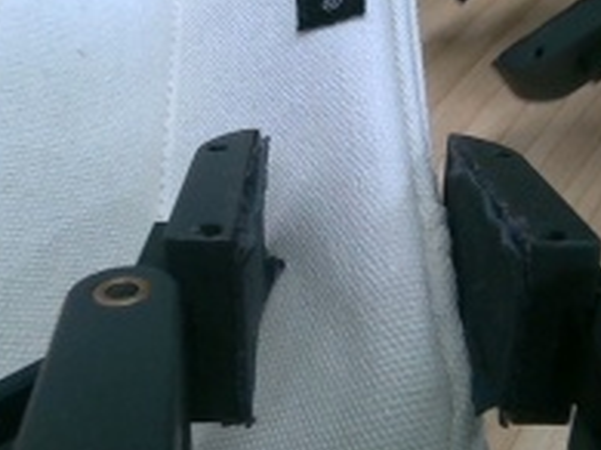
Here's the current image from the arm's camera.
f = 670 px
(1) What's the depth of the spot at [346, 69] in this frame?
Solution: Approximately 13.4 centimetres.
(2) What's the depth of the spot at [130, 349] in this frame?
Solution: Approximately 6.6 centimetres.
(3) Estimate how far from the lens the spot at [278, 337] is.
Solution: Approximately 11.1 centimetres.
(4) how far away is the spot at [531, 130] from the camera in this shot
Solution: Approximately 19.4 centimetres.
(5) Give me the range from the camera to the spot at [442, 238].
Solution: Approximately 10.5 centimetres.
(6) What distance is there between the spot at [531, 130] and the spot at [442, 238]?
Solution: Approximately 10.4 centimetres.
(7) Distance, the spot at [130, 349] to the spot at [479, 300]?
Solution: Approximately 4.8 centimetres.
(8) How far is the spot at [204, 94] to the spot at [346, 69]?
Solution: Approximately 4.2 centimetres.
